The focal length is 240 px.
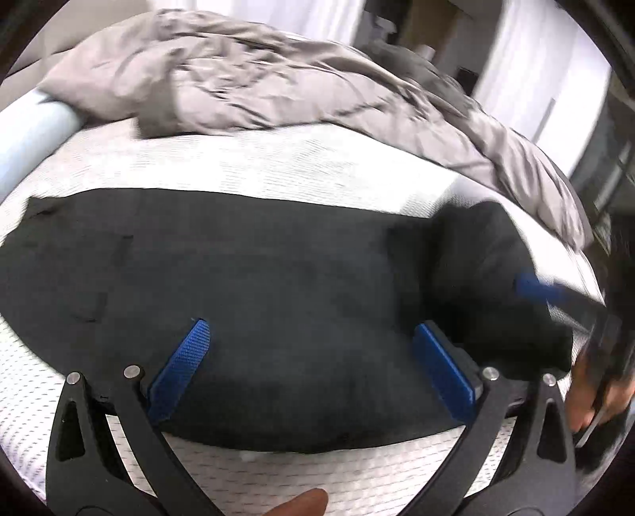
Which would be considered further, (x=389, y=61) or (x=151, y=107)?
(x=389, y=61)

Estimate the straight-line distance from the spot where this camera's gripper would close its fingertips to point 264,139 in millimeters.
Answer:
422

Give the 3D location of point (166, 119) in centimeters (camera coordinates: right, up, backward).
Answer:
(-29.0, 26.4, -37.4)

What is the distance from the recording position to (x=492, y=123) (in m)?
0.535

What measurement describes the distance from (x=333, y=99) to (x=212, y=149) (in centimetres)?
34.1

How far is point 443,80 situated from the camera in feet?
1.881

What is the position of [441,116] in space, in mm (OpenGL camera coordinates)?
(390, 406, -582)

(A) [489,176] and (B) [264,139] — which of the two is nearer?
(B) [264,139]

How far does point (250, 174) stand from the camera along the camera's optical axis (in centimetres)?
34.2

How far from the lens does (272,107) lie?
47.1cm

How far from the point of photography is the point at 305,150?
0.440m

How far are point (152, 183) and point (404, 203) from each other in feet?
1.267

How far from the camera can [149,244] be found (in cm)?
19.8

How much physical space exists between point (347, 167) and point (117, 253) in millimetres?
381

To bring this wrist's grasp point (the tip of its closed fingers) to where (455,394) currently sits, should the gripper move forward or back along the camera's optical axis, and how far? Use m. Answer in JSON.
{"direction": "back", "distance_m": 0.063}

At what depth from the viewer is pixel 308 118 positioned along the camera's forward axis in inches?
20.52

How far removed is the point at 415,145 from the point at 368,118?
14.4 cm

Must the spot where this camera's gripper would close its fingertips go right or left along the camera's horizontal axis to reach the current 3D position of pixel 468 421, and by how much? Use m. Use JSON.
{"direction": "right", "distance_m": 0.050}

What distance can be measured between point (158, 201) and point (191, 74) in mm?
432

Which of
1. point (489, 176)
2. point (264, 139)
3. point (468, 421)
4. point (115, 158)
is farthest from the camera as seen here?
point (489, 176)

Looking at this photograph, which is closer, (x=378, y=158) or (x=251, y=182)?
(x=251, y=182)

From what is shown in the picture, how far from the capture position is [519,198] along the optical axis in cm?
54.2

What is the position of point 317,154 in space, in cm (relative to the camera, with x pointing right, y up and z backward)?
(1.1, 18.2, -43.6)

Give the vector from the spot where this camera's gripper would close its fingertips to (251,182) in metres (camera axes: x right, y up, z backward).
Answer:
(-0.084, 0.131, -0.196)

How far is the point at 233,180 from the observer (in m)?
0.323

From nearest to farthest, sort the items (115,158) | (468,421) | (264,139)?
(468,421) < (115,158) < (264,139)

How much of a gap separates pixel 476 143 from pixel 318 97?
0.500 metres
